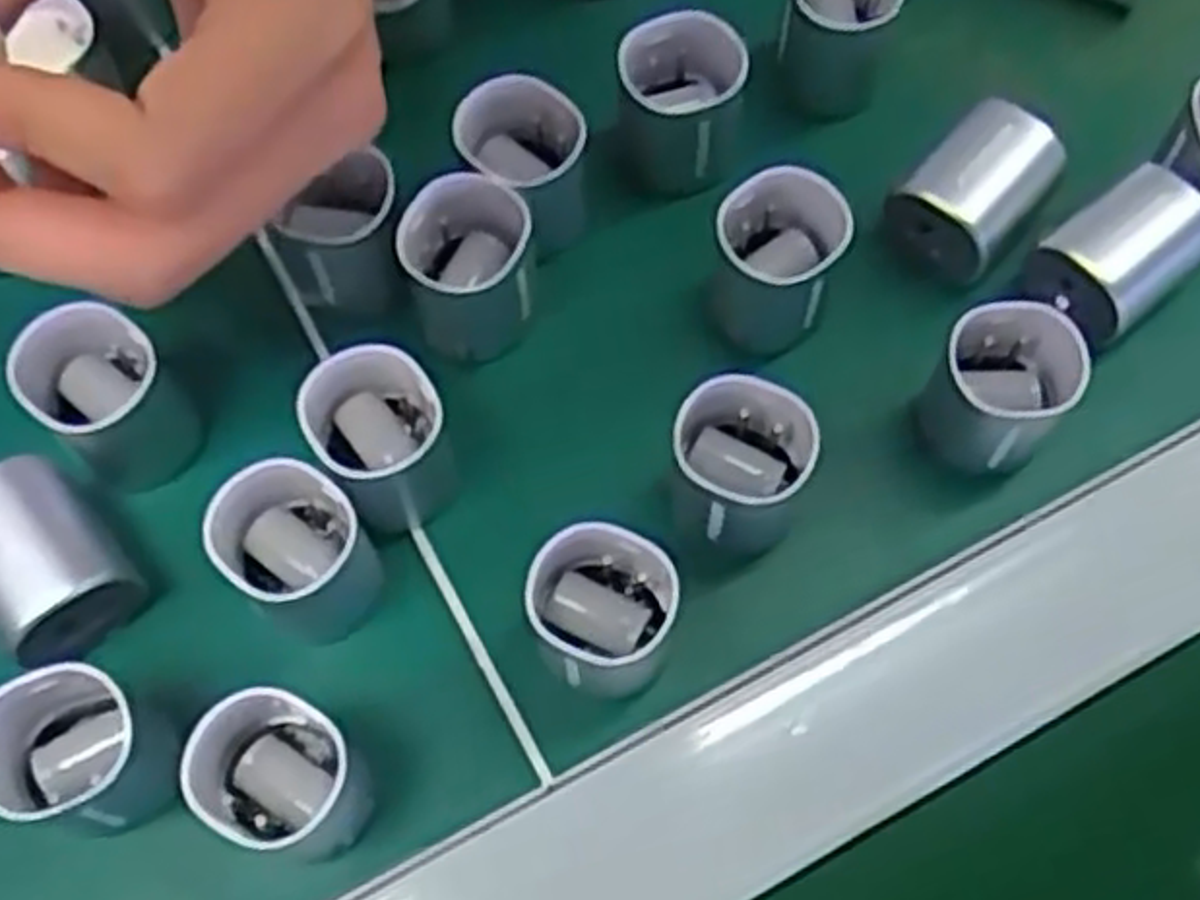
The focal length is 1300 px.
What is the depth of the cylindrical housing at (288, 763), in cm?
26.6
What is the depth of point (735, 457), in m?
0.279
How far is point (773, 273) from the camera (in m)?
0.293
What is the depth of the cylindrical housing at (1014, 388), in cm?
30.0
